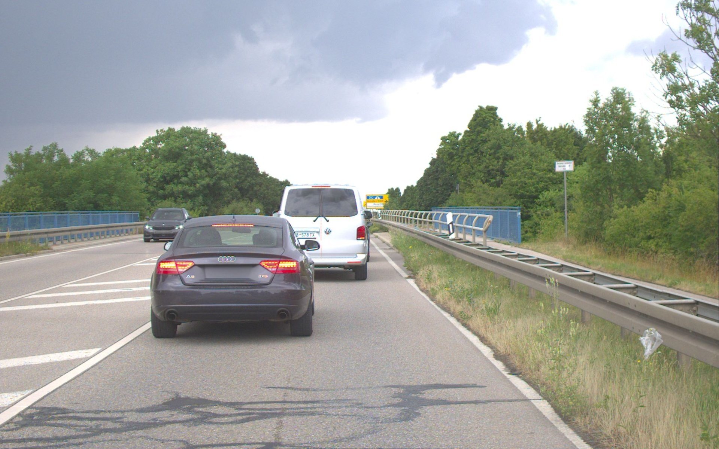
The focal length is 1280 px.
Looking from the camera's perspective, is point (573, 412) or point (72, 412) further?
point (72, 412)

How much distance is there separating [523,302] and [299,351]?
4347 mm

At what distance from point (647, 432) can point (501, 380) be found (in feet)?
11.1

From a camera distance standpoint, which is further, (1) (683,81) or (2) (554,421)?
(1) (683,81)

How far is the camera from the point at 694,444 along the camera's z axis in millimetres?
7192

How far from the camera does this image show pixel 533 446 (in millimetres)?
8210

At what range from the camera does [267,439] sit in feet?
27.9

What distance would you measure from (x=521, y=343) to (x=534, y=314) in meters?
2.27

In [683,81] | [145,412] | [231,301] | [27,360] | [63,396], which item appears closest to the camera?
[145,412]

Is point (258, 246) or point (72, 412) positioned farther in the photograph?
point (258, 246)

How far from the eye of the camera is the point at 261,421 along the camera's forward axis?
9228mm

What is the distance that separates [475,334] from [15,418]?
270 inches

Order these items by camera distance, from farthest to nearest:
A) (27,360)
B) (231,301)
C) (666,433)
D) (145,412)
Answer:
1. (231,301)
2. (27,360)
3. (145,412)
4. (666,433)

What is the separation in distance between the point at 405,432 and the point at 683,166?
105 ft

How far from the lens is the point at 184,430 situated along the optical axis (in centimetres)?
893

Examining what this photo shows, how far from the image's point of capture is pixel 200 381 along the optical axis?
11242 mm

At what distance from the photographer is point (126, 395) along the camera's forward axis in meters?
10.4

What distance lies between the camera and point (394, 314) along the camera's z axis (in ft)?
58.8

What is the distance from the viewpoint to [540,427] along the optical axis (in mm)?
8996

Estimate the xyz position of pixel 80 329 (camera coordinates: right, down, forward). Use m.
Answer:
(-3.42, 1.35, 15.88)

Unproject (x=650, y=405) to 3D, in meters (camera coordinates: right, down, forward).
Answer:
(1.92, 1.21, 8.41)

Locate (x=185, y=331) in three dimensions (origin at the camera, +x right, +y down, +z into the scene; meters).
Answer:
(-1.98, 1.29, 14.86)

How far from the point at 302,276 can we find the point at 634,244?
20.3 m
